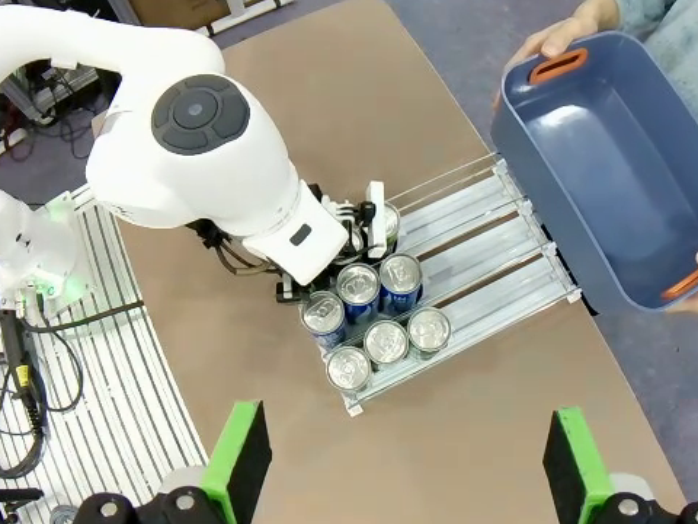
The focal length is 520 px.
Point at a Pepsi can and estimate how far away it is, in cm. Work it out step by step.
Pixel: (402, 272)
Opposite edges: (381, 285), (421, 283)
Size in pixels = √((421 - 381)² + (285 - 283)²) = 40 px
True size ≈ 4.6 cm
Depth = focal length × true size / size in pixels = 520 × 4.6 / 40 = 59.8 cm
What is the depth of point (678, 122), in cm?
58.1
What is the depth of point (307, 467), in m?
0.689
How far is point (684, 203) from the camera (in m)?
0.620
